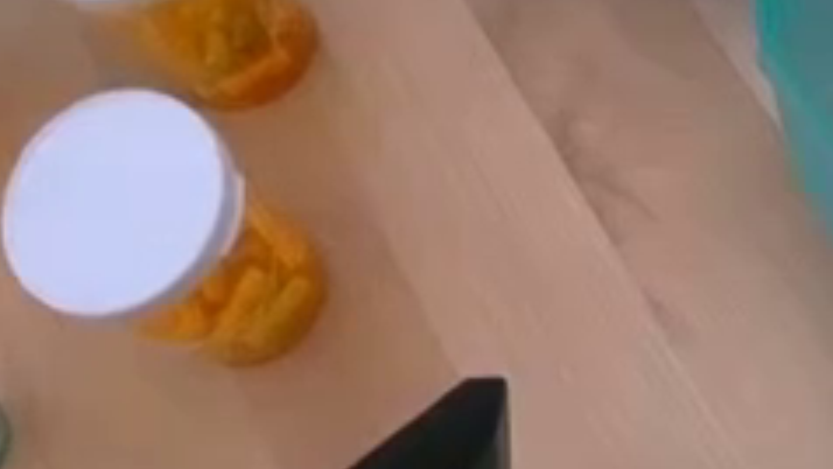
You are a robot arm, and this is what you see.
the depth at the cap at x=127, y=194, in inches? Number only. 8.0
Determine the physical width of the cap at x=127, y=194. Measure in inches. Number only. 1.7
